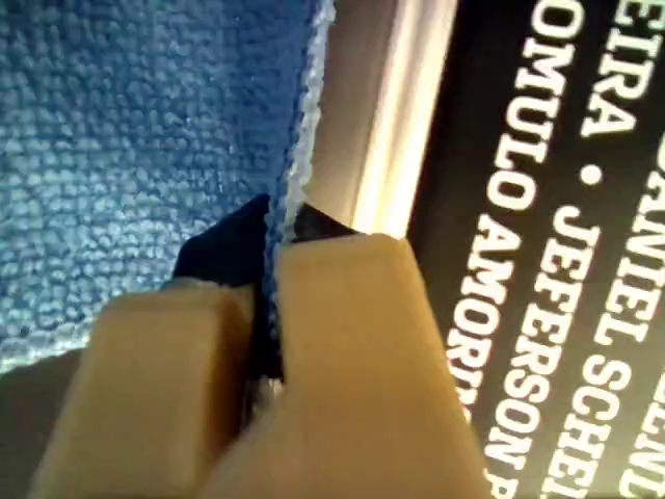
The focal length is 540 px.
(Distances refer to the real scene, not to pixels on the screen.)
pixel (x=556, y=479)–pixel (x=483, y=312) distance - 13 cm
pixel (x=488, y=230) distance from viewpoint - 36 cm
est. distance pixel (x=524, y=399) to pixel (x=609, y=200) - 14 cm
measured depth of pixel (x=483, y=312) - 37 cm
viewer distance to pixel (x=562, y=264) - 34 cm
